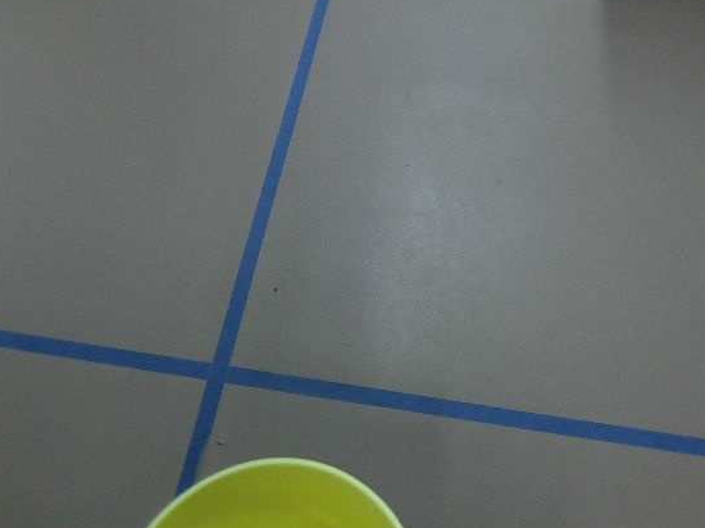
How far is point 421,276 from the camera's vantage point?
0.37m

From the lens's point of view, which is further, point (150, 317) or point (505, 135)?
point (505, 135)

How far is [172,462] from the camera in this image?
0.32 m

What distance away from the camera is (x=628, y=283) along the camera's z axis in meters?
0.38

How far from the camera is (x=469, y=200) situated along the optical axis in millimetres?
402

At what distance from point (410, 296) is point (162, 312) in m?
0.15

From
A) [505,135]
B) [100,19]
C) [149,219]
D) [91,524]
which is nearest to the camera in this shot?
[91,524]

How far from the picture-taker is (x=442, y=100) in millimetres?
441

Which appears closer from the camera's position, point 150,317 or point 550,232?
point 150,317

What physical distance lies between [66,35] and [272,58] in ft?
0.52

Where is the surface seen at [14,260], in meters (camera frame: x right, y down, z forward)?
(-0.207, -0.002, 0.366)

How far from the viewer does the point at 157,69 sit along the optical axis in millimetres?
441

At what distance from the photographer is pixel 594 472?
0.32 metres

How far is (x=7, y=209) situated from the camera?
1.253 ft

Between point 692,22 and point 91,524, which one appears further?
point 692,22

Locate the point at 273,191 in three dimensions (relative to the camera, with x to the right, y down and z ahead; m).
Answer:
(-0.053, -0.049, 0.398)

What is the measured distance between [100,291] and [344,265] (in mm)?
148

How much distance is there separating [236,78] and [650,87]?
12.53 inches

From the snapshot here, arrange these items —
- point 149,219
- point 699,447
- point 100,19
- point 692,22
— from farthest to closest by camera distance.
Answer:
1. point 692,22
2. point 100,19
3. point 149,219
4. point 699,447

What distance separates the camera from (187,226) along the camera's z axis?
38.2 cm

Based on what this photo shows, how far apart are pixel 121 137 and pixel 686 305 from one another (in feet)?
1.28

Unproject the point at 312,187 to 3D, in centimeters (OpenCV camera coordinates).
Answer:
(-2.7, -5.2, 40.0)

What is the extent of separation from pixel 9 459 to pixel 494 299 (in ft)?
0.94
